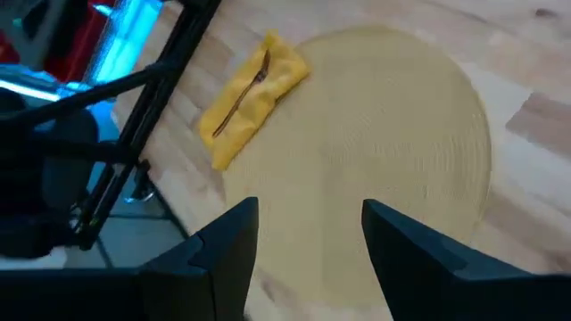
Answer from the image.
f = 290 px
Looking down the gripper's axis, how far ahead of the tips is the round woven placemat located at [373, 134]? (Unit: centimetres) 25.6 centimetres
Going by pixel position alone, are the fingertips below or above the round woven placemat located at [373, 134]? Below
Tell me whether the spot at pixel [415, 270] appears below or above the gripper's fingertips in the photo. Below
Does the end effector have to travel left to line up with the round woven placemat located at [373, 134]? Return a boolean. False
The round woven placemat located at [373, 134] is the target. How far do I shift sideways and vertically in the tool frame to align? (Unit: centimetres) Right: 9.9 centimetres; down: 4.0 centimetres
